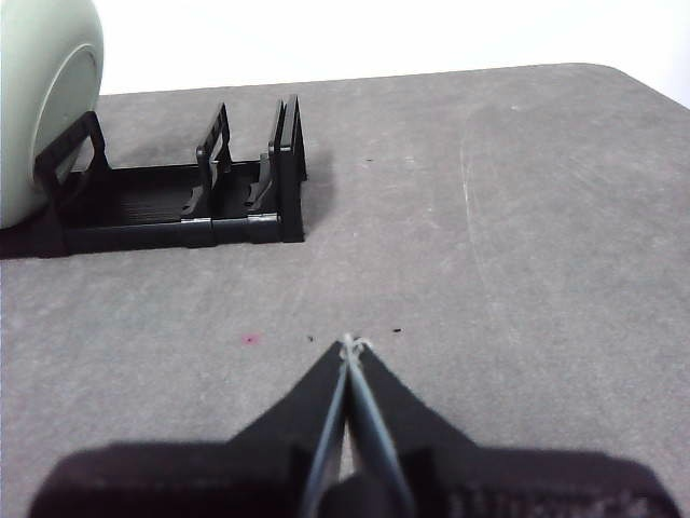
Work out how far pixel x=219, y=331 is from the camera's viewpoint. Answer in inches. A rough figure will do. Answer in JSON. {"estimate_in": 12}
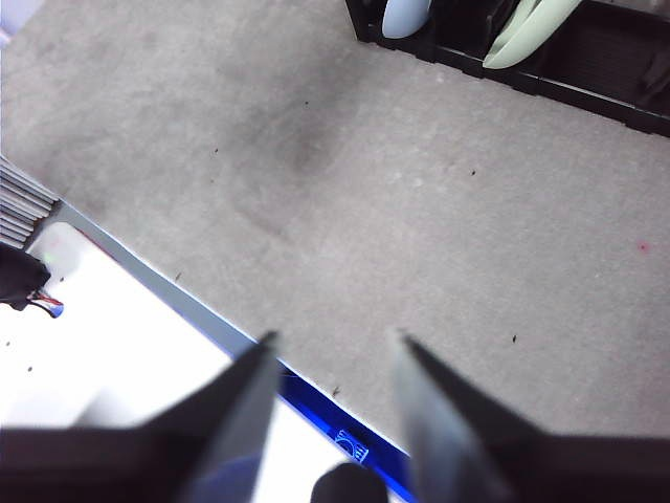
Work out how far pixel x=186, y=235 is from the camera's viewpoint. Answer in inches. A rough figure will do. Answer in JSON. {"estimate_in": 21}
